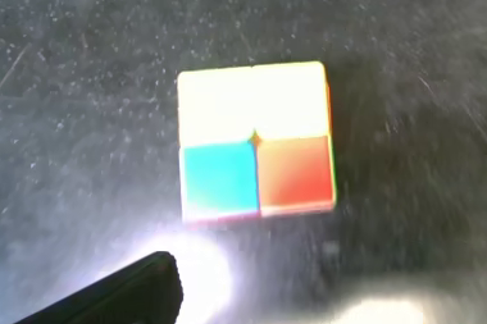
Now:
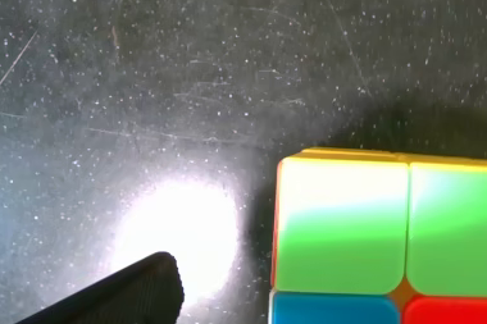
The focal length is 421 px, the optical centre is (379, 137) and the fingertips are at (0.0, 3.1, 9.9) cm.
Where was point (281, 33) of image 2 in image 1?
[195, 28]
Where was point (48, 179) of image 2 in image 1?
[40, 138]
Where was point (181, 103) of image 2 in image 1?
[130, 78]
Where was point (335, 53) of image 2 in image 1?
[232, 36]
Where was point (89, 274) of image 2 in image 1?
[70, 199]
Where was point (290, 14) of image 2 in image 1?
[200, 15]
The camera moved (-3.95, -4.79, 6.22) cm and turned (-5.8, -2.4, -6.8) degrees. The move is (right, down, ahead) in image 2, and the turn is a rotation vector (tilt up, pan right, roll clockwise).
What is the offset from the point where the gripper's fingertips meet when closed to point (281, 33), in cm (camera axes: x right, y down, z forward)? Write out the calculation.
In image 1: (195, 28)
Lens distortion: small
With the camera's turn undone = (195, 28) rotated by (5.8, 2.4, 6.8) degrees = (227, -37)
Disparity in y = -37 − 33 = -70 px
Pixels from centre = -37 − 137 = -174 px
Depth = (focal length × move down − pixels from centre × move ahead) ÷ disparity = (421 × (-4.79) − (-174) × 6.22) ÷ (-70) = (-2016.59 − (-1082.28)) ÷ (-70) = -934.31 ÷ (-70) = 13.3 cm
Right of the camera = (x − centre x) × depth ÷ focal length = (281 − 379) × 13.3 ÷ 421 = -3.1 cm
Down from the camera = (y − centre y) × depth ÷ focal length = (33 − 137) × 13.3 ÷ 421 = -3.3 cm
Offset = (right, down, depth) − fingertips = (-3.1, -3.3, 13.3) − (0.0, 3.1, 9.9) = (-3.1, -6.4, 3.4) cm
Between the fingers? no
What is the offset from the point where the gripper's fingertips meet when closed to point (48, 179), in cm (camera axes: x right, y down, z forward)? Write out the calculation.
In image 1: (40, 138)
Lens distortion: small
With the camera's turn undone = (40, 138) rotated by (5.8, 2.4, 6.8) degrees = (70, 58)
Disparity in y = 58 − 179 = -121 px
Pixels from centre = 58 − 137 = -79 px
Depth = (focal length × move down − pixels from centre × move ahead) ÷ disparity = (421 × (-4.79) − (-79) × 6.22) ÷ (-121) = (-2016.59 − (-491.38)) ÷ (-121) = -1525.21 ÷ (-121) = 12.6 cm
Right of the camera = (x − centre x) × depth ÷ focal length = (48 − 379) × 12.6 ÷ 421 = -9.9 cm
Down from the camera = (y − centre y) × depth ÷ focal length = (179 − 137) × 12.6 ÷ 421 = 1.3 cm
Offset = (right, down, depth) − fingertips = (-9.9, 1.3, 12.6) − (0.0, 3.1, 9.9) = (-9.9, -1.8, 2.7) cm
Between the fingers? no
